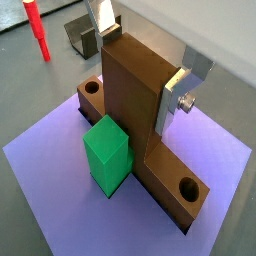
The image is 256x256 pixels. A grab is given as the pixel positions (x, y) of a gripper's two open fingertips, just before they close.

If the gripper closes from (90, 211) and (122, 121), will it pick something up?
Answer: Yes

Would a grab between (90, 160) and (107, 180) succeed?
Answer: No

